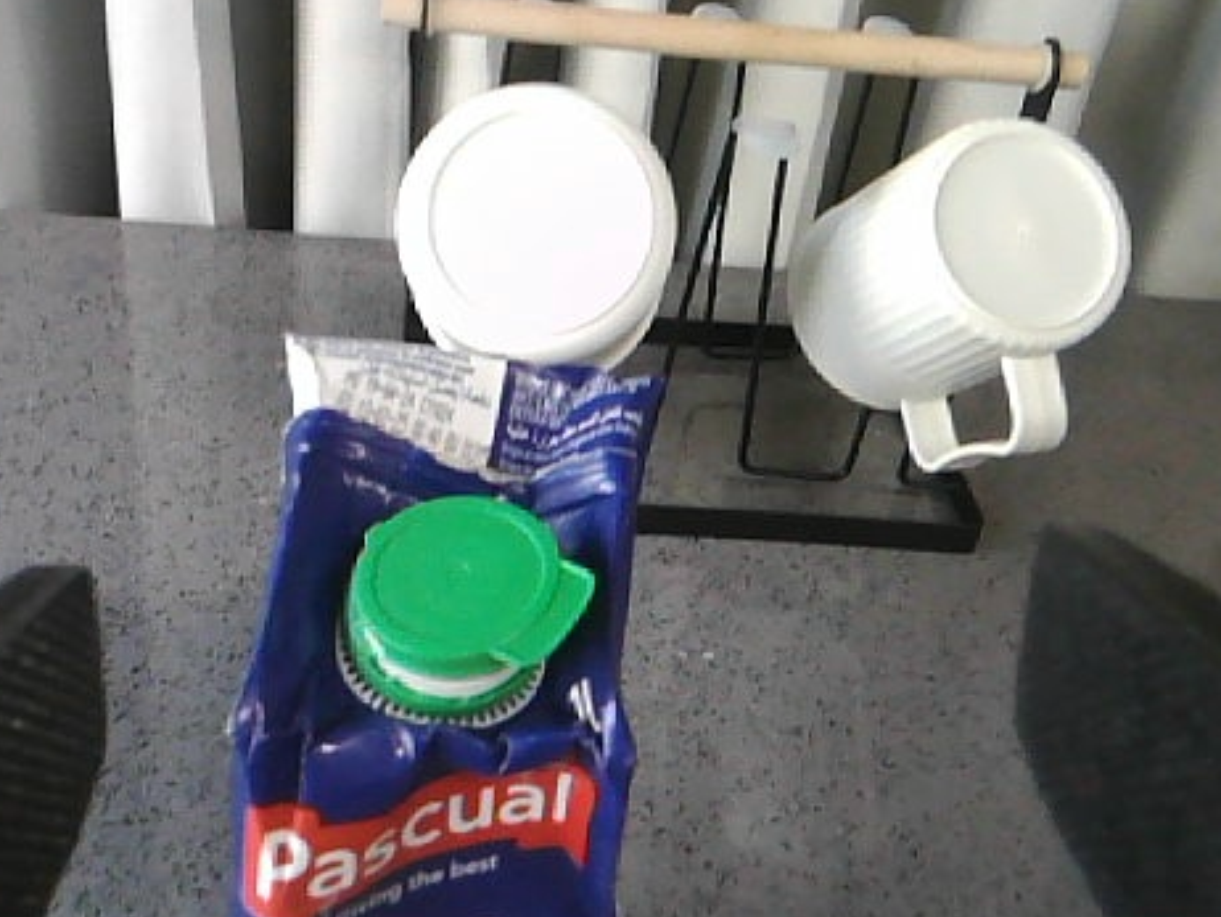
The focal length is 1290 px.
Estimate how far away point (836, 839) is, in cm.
37.9
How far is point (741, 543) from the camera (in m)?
0.48
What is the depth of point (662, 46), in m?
0.44
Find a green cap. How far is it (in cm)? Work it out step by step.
Location: (463, 593)
Edges: (381, 692), (526, 510)
Size in the image = sqrt((526 - 381)^2 + (692 - 510)^2) = 233 px
Physical size ≈ 3.2 cm
Depth = focal length * physical size / size in the image = 1290 * 3.2 / 233 = 17.7 cm
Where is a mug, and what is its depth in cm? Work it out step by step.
Location: (979, 257)
Edges: (843, 393), (1121, 210)
Size in the image = sqrt((1121 - 843)^2 + (393 - 210)^2) = 333 px
Physical size ≈ 11.2 cm
Depth = focal length * physical size / size in the image = 1290 * 11.2 / 333 = 43.4 cm
